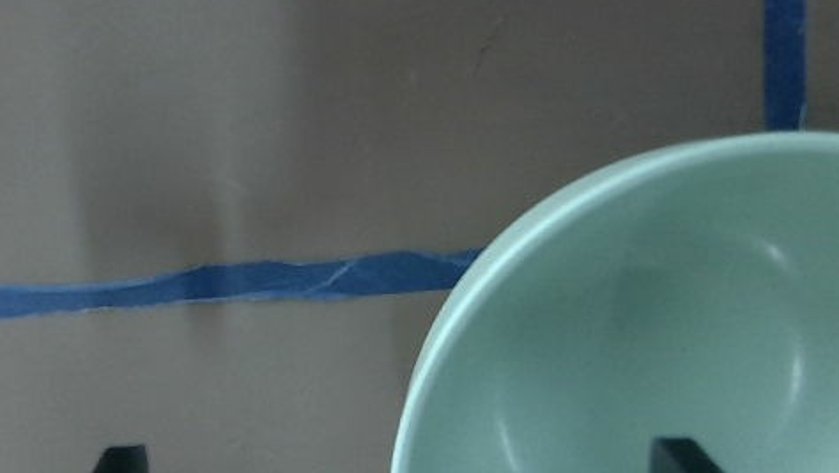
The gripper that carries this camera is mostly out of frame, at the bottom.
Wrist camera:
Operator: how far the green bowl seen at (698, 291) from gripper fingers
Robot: 0.081 m
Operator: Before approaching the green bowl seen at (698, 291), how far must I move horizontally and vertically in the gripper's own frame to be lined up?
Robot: 0.071 m to the right, 0.026 m up
